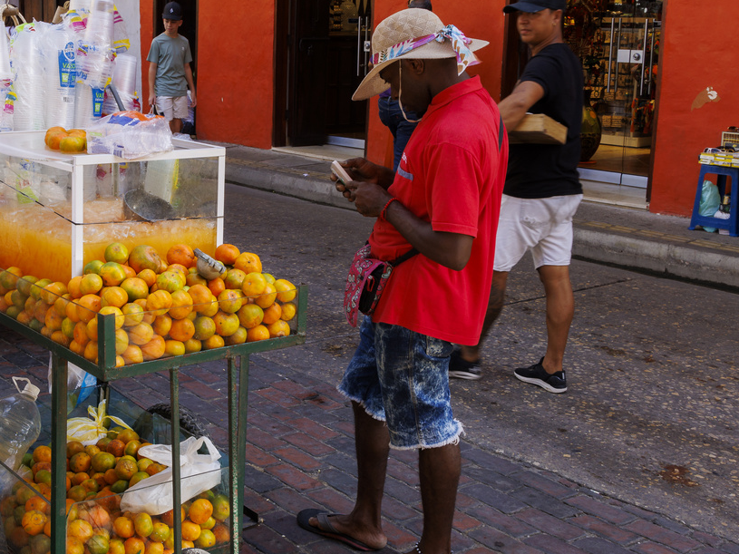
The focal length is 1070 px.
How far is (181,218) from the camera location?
3.10 m

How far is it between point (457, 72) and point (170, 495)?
5.11 feet

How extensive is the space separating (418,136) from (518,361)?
303 centimetres

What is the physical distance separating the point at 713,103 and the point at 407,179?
23.1 ft

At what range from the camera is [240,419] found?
3048 mm

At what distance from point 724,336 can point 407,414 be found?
13.1 ft

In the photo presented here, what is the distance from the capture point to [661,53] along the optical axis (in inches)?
397

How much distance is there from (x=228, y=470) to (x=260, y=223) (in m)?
7.06

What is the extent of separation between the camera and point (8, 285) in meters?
3.02

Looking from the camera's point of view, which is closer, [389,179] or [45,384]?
[389,179]

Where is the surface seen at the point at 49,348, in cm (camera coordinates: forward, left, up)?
(278, 85, -19)

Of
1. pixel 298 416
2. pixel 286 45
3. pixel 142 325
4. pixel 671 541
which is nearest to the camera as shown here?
pixel 142 325

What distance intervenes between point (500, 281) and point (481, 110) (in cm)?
242

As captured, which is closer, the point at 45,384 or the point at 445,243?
the point at 445,243

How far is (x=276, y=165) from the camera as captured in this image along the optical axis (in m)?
12.8

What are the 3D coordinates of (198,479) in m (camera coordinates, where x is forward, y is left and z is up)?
(3.03, 0.49, -0.58)

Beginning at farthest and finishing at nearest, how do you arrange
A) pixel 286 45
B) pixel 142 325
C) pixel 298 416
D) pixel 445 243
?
pixel 286 45 → pixel 298 416 → pixel 445 243 → pixel 142 325

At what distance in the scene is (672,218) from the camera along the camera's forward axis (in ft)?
32.8

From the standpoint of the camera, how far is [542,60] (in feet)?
17.7

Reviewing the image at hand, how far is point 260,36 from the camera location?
46.4 feet

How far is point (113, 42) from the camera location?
351 centimetres

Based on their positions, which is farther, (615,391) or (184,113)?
(184,113)

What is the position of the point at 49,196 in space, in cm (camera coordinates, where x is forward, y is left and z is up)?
(293, 90, 23)
